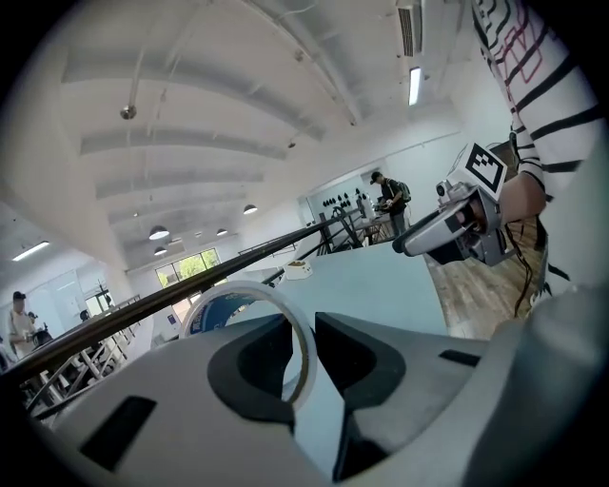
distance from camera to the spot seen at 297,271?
0.83 metres
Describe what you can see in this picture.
In a bright white room with a curved-looking ceiling, dark gripper jaws hold a white ring over a pale table, with a person's striped sleeve and another hand-held gripper device at the right and people standing in the background.
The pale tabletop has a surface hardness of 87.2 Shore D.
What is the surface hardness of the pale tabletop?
87.2 Shore D
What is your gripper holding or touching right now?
My gripper is holding a white ring that looks like a roll of tape.
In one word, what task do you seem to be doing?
Grasping
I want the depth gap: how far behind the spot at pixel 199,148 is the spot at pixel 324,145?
1.50 metres
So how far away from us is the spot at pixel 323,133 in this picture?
3.79 metres
